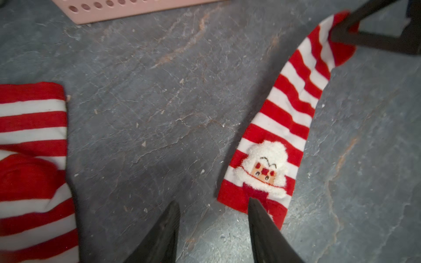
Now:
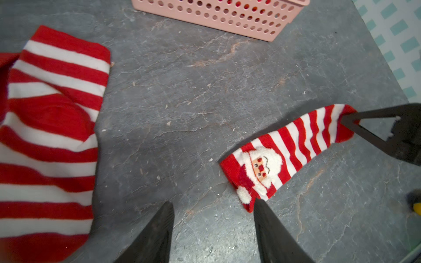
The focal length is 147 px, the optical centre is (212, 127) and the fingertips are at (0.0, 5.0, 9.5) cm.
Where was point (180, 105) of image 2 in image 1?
[152, 118]
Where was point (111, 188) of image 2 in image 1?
[97, 236]
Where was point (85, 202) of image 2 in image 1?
[71, 260]
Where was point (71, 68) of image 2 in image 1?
[22, 120]
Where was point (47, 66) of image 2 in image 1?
out of view
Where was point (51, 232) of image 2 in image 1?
out of view
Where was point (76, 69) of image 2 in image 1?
[28, 119]
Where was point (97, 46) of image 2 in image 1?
[44, 84]
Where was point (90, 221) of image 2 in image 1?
out of view
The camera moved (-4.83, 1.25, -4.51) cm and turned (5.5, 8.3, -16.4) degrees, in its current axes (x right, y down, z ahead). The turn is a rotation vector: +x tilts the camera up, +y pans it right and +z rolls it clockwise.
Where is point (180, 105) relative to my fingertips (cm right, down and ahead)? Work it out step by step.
Match in image 1: (152, 118)
Lens distortion: small
Without the rotation = (152, 118) rotated by (-5.5, -8.3, 16.4) degrees = (130, 111)
Parallax in x = 130 - 180 = -50 px
Pixels from centre = 130 - 212 = -82 px
Depth = (focal length * move right - pixels from centre * move ahead) / parallax = (147 * (-4.83) - (-82) * (-4.51)) / (-50) = (-710.01 - 369.82) / (-50) = -1079.83 / (-50) = 21.6 cm
Right of the camera ≈ -4.7 cm
Down from the camera ≈ -3.0 cm
Offset = (right, down, depth) - fingertips = (-4.7, -3.0, 21.6) - (0.0, 5.0, 9.5) = (-4.7, -8.0, 12.1) cm
Between the fingers? no
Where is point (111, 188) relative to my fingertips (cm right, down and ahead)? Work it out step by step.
Match in image 1: (97, 236)
Lens distortion: small
Without the rotation = (97, 236) rotated by (-5.5, -8.3, 16.4) degrees = (9, 229)
Parallax in x = 9 - 111 = -102 px
Pixels from centre = 9 - 212 = -203 px
Depth = (focal length * move right - pixels from centre * move ahead) / parallax = (147 * (-4.83) - (-203) * (-4.51)) / (-102) = (-710.01 - 915.53) / (-102) = -1625.54 / (-102) = 15.9 cm
Right of the camera ≈ -10.9 cm
Down from the camera ≈ 6.2 cm
Offset = (right, down, depth) - fingertips = (-10.9, 6.2, 15.9) - (0.0, 5.0, 9.5) = (-10.9, 1.2, 6.4) cm
Between the fingers? no
